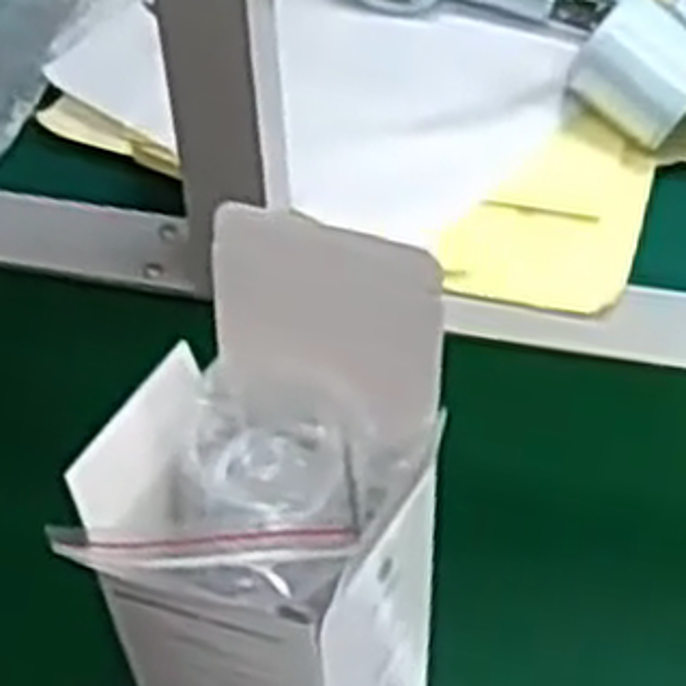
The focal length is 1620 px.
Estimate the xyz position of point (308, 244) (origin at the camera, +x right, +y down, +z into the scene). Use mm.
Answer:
(-10, -28, 462)

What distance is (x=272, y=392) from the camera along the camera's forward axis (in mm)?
489

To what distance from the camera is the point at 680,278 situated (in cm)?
80.7

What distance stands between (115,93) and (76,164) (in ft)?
0.147

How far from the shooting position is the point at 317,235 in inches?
18.18

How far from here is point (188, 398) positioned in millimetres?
489

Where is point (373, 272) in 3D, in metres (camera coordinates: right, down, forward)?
(0.008, -0.020, 0.459)

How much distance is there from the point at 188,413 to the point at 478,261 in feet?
0.924

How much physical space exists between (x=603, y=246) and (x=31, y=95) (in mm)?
297

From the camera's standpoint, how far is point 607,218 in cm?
76.6

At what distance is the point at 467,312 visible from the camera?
73.6 centimetres

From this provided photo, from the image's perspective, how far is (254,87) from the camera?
2.122ft

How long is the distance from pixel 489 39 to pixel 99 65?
0.654 ft

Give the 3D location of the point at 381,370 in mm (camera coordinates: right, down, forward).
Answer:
(11, 8, 473)

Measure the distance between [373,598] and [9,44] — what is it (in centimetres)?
46.1

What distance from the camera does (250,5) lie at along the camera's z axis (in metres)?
0.630

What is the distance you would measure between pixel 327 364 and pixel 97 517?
0.268ft

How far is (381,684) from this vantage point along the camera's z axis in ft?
1.770
